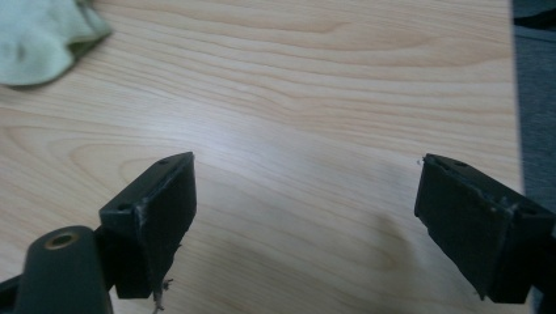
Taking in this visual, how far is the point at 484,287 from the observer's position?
0.07 m

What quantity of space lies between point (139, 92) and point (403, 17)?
0.539 ft

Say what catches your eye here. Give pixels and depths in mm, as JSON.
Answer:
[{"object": "sock", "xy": [46, 34], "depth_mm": 174}]

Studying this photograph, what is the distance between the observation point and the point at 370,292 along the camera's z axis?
102 mm

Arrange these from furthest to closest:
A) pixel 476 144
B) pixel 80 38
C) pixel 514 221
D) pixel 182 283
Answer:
pixel 80 38 > pixel 476 144 > pixel 182 283 > pixel 514 221

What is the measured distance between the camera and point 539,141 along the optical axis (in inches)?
33.66

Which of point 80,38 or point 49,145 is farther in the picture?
point 80,38

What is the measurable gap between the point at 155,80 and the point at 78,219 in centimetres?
8.3

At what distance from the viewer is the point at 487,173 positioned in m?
0.12

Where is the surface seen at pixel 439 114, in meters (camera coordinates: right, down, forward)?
(0.079, -0.021, 0.138)

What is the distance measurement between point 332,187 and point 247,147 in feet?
0.14

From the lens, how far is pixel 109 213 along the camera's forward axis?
0.202 ft

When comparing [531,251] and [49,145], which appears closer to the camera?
[531,251]

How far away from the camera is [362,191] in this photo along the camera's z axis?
121mm

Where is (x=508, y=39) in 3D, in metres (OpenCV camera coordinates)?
(0.131, -0.066, 0.160)

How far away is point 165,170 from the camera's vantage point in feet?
0.26

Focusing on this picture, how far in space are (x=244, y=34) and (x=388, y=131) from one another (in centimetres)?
10.6

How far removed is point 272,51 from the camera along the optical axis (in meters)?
0.17
